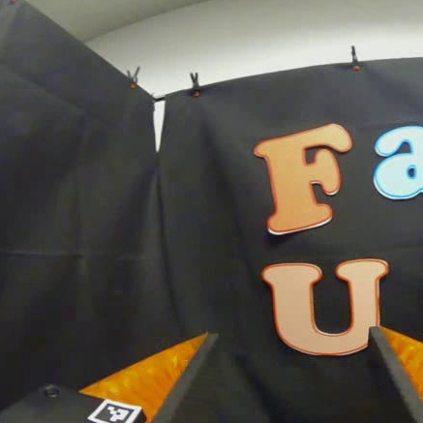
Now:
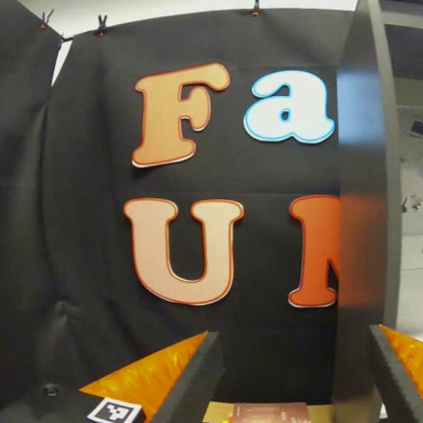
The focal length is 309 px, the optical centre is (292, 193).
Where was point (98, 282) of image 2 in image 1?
[233, 344]
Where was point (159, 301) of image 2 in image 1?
[302, 355]
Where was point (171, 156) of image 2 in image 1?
[309, 221]
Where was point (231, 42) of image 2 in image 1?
[341, 99]
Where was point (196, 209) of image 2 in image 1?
[342, 270]
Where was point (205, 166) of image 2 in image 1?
[343, 229]
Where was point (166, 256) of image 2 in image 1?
[310, 315]
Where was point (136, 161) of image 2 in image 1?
[273, 228]
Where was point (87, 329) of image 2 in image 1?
[223, 390]
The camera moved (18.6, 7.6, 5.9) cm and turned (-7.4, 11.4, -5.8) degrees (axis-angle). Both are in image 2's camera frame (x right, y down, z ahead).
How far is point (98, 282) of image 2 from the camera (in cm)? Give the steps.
Same point in image 1: (233, 344)
Lens distortion: too large to triangulate
Depth ≈ 73.0 cm
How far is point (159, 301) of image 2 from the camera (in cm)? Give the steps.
Same point in image 1: (302, 355)
Lens distortion: too large to triangulate
Depth ≈ 70.9 cm
